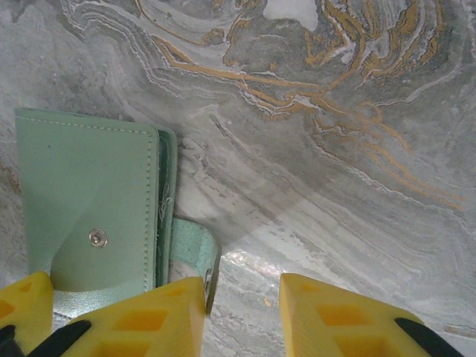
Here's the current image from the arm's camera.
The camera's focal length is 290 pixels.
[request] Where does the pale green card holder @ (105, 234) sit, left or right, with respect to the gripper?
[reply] left
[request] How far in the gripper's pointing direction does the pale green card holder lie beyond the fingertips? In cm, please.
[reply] 3 centimetres
